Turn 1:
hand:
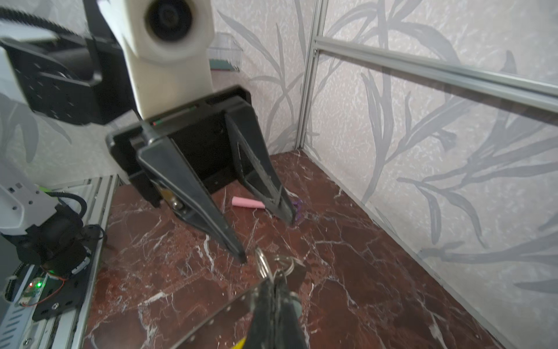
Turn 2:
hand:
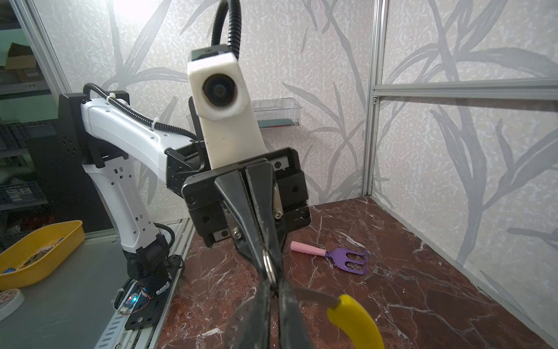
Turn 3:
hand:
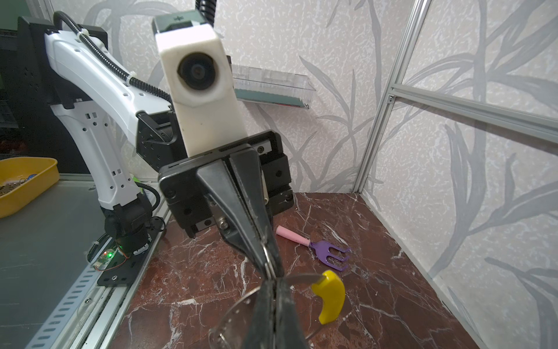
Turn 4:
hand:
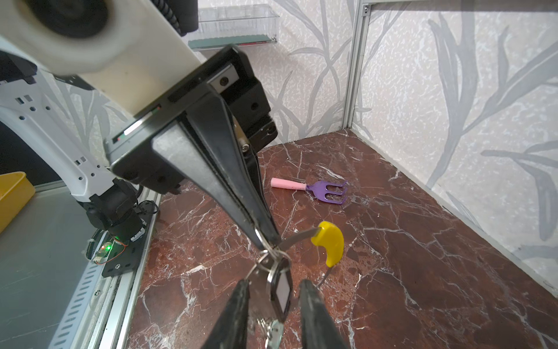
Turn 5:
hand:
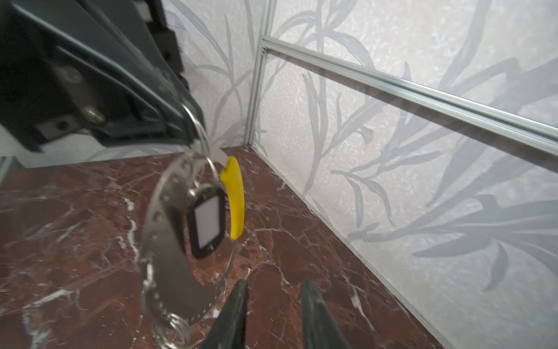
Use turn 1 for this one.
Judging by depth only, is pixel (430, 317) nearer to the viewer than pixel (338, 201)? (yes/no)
yes
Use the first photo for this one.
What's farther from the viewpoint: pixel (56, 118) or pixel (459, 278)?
pixel (459, 278)
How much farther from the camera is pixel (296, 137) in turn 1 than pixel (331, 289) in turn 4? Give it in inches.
22
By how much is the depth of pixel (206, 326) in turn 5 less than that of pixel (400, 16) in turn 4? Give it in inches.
7
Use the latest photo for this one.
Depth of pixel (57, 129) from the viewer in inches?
4
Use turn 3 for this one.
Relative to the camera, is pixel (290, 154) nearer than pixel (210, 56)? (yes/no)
no
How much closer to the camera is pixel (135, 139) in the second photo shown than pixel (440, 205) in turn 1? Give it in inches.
7
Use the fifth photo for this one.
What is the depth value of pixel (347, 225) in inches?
23
